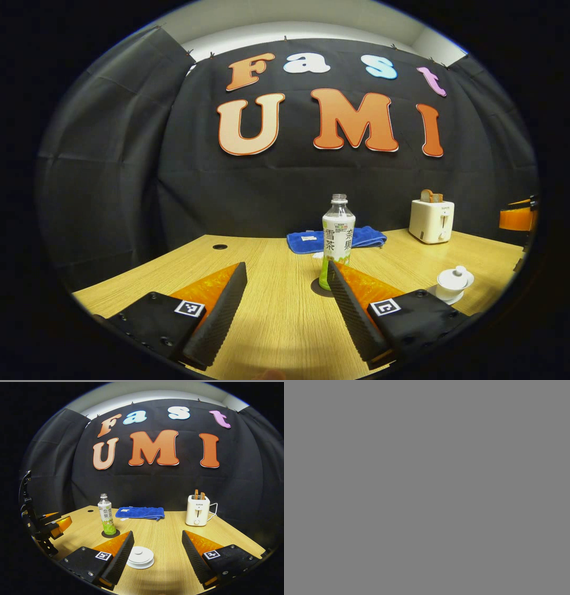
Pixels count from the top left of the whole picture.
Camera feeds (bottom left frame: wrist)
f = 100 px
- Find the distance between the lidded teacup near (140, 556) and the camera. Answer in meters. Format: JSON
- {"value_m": 0.183}
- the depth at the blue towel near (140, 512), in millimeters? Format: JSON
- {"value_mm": 650}
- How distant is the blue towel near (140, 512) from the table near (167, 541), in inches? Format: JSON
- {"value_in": 13.8}
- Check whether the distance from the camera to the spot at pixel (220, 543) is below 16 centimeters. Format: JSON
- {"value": false}
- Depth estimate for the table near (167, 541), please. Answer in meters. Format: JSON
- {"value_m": 0.322}
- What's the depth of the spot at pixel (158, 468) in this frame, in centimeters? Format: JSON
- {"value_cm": 66.6}
